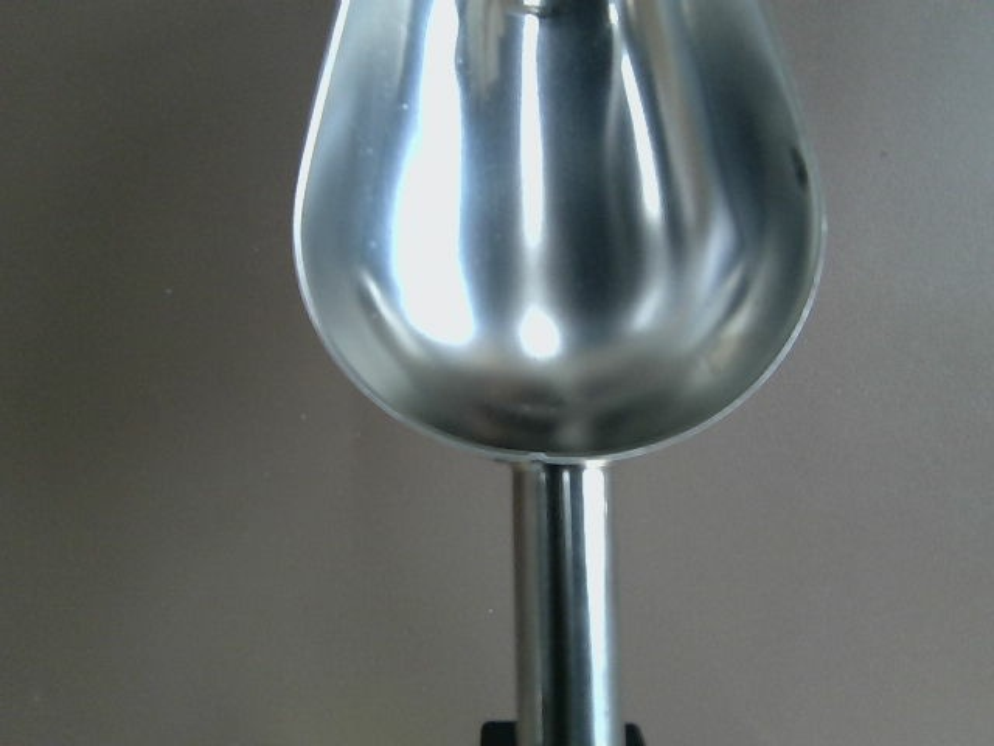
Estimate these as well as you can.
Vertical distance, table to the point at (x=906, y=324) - 0.0 centimetres
